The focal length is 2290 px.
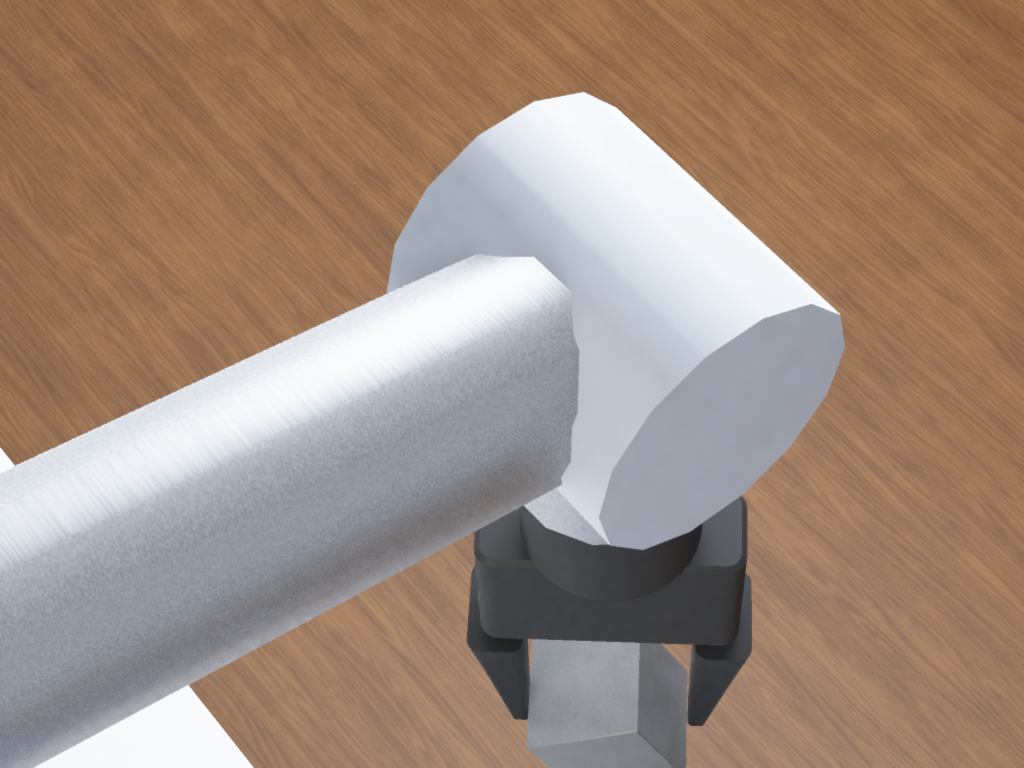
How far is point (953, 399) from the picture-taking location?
2.191m

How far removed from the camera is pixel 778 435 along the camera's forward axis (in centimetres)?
65.1

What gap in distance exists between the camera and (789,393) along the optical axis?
636mm

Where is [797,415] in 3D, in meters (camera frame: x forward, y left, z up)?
(0.650, -0.081, -0.009)

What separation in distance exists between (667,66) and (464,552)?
637 millimetres

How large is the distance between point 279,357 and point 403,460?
42mm

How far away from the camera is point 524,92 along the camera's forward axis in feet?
7.952

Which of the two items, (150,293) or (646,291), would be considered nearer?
(646,291)

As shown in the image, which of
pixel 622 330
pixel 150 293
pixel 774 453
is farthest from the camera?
pixel 150 293

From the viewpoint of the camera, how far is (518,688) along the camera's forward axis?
0.831 m

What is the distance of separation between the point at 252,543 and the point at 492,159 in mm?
137

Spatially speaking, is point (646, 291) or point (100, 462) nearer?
point (100, 462)

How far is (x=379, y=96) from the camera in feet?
7.949

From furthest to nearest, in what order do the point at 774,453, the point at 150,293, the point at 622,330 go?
1. the point at 150,293
2. the point at 774,453
3. the point at 622,330

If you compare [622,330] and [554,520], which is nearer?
[622,330]

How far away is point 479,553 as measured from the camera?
0.740m

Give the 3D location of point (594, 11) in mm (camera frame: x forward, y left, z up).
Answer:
(2490, -90, 406)

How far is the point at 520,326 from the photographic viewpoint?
59.5 centimetres

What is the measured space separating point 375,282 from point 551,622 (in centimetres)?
152.9

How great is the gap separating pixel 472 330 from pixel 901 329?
169.5 cm

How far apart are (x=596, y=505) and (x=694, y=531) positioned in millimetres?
117

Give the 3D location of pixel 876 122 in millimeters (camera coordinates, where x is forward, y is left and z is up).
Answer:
(2394, -382, 274)

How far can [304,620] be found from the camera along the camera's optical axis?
0.580m
